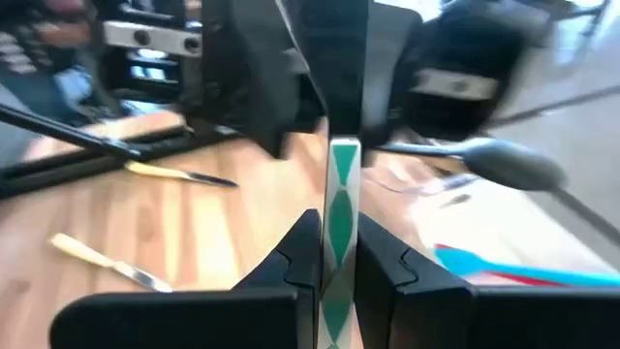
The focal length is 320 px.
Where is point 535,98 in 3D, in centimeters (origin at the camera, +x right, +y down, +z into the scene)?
(157.4, -50.9, 216.8)

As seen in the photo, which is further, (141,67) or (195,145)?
(195,145)

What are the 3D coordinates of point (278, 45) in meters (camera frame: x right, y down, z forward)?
(-0.010, -0.043, 0.106)

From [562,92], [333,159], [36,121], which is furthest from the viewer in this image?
[562,92]

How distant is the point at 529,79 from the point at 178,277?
2.809 metres

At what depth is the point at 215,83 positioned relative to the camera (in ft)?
0.427

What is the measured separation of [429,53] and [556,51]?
334.4cm

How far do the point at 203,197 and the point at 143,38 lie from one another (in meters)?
0.420

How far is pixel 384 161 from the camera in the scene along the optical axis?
1.821ft

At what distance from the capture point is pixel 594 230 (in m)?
1.388

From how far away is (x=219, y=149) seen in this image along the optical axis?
0.618 m

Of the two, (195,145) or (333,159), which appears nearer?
(333,159)

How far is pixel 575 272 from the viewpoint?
1.022 ft

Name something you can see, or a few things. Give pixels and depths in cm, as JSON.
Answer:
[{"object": "patterned handle", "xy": [339, 254], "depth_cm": 8.1}]

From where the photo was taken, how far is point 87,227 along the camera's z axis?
1.621 feet

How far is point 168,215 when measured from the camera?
1.644 ft

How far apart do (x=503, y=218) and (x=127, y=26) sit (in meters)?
0.444

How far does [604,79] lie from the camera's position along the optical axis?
2268mm
